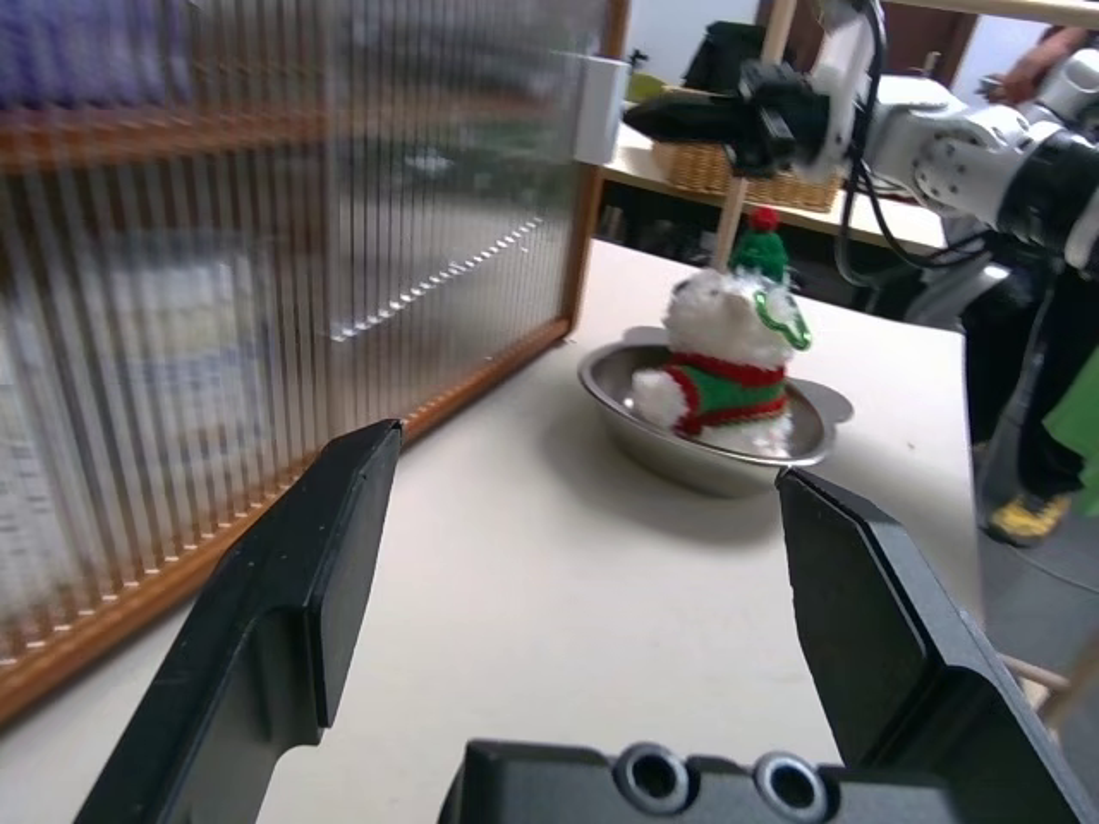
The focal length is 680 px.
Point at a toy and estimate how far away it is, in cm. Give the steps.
Position in the image: (734, 327)
Edge pixels: (667, 313), (809, 341)
Size in the image = √((809 − 667)² + (341 − 313)²) = 145 px
Real size ≈ 7.7 cm
Distance = focal length × real size ÷ size in the image = 680 × 7.7 ÷ 145 = 36.1 cm
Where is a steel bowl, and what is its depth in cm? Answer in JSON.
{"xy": [715, 471], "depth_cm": 35.6}
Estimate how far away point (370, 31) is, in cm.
24.7
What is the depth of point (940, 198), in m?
0.38
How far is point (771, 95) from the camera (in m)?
0.38
